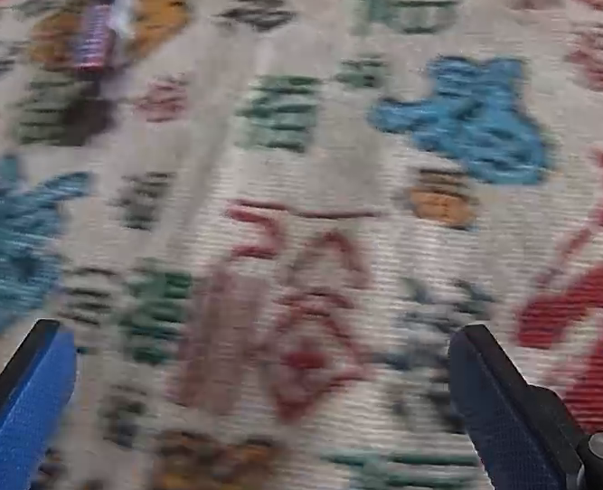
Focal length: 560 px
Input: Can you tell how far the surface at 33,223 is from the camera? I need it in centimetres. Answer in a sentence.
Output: From where the picture was taken, the surface at 33,223 is about 18.7 cm away.
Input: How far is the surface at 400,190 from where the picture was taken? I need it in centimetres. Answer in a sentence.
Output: The camera depth at the surface at 400,190 is 16.8 cm.
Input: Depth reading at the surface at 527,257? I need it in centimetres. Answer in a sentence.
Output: From the viewpoint of this photo, the surface at 527,257 is 15.0 cm away.
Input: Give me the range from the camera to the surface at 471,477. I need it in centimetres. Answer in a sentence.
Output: From the lens, the surface at 471,477 is about 12.4 cm away.
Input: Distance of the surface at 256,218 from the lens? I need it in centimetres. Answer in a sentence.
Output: The camera's distance to the surface at 256,218 comes out to 17.2 cm.
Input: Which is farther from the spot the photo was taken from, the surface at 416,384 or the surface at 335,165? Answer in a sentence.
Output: Looking at the surface at 416,384 and the surface at 335,165, the one further back is the surface at 335,165.
